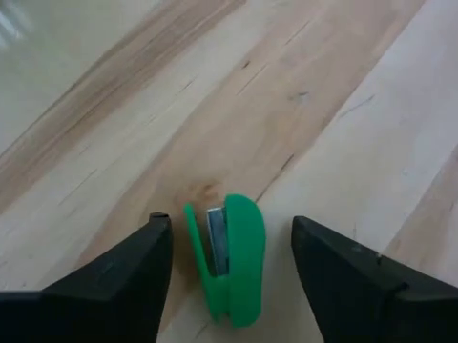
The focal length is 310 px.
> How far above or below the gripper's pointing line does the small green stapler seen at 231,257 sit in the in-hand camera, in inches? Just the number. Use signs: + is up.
-0.2
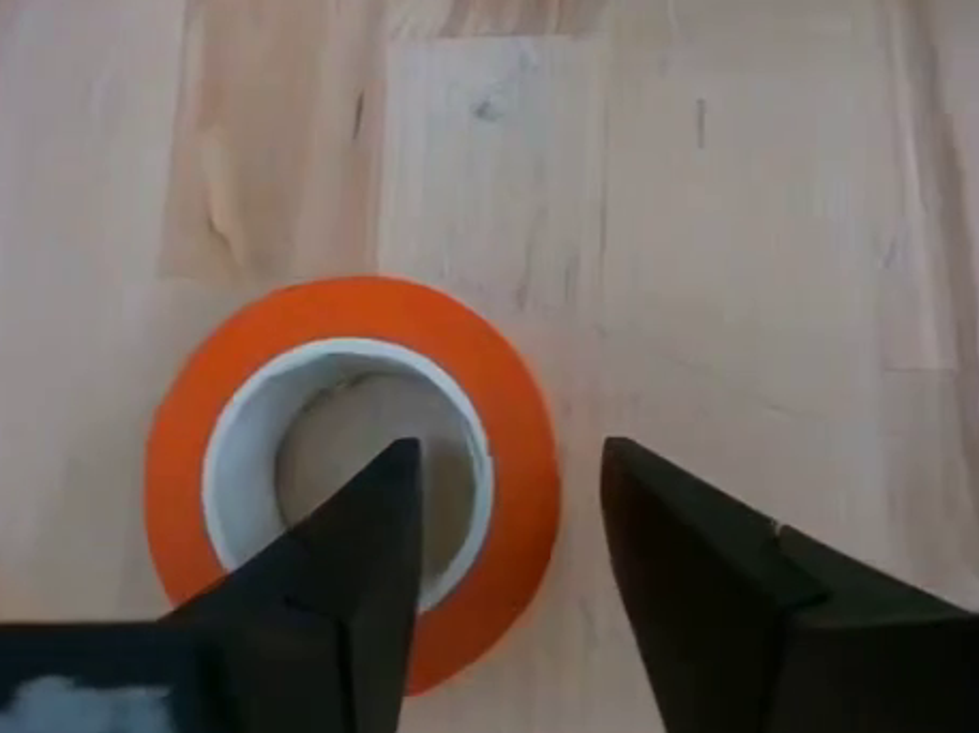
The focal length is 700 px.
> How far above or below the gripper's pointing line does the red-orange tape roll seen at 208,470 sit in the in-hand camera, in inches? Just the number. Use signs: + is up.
0.3
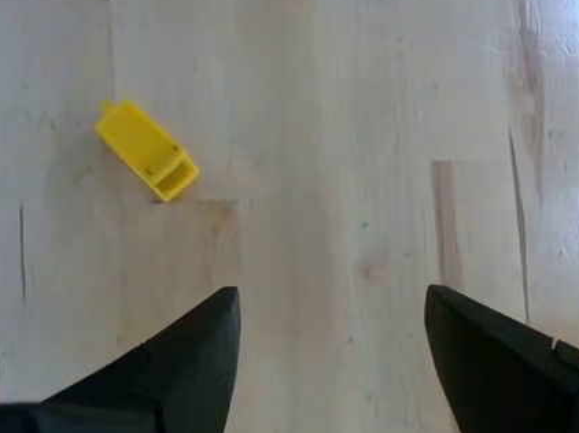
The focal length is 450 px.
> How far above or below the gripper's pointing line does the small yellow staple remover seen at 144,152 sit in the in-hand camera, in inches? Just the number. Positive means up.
1.1
